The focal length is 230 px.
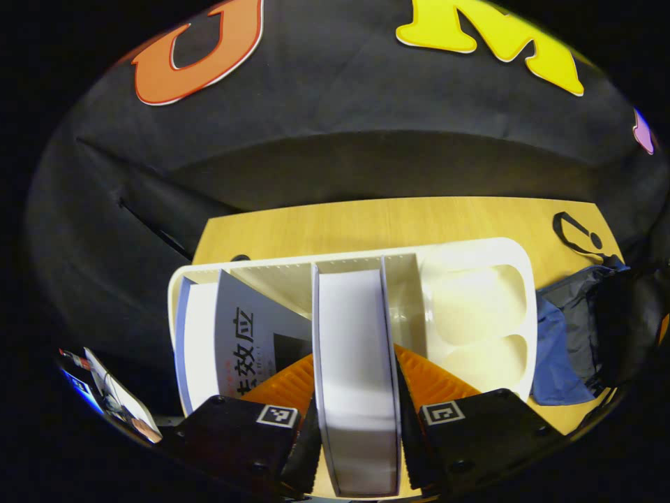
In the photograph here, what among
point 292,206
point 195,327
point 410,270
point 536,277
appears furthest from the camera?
point 292,206

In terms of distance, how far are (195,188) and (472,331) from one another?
21.16 inches

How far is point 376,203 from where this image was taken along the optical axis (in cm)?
42.6

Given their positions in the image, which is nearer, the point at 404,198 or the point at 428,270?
the point at 428,270

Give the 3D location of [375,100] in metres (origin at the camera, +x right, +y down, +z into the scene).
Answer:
(0.048, -0.238, 0.241)

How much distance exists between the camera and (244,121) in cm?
27.2

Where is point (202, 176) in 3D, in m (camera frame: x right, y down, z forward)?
(-0.270, -0.168, 0.367)

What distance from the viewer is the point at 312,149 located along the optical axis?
1.070 ft

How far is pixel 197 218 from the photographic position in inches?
20.28

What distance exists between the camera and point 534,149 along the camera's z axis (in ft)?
0.764

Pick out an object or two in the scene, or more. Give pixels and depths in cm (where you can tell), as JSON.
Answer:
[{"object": "blue schoolbag", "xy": [562, 342]}, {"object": "white book", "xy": [355, 363], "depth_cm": 8.9}, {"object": "white bookshelf", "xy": [517, 279], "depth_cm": 13.8}]

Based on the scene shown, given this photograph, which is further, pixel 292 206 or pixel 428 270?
pixel 292 206

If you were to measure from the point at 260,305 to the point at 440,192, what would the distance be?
404mm

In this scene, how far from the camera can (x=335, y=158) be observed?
341 millimetres

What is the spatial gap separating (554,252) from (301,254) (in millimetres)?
518

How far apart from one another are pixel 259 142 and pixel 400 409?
1.301ft

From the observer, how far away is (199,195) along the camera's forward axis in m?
0.435

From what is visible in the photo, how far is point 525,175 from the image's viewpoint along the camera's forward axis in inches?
11.93
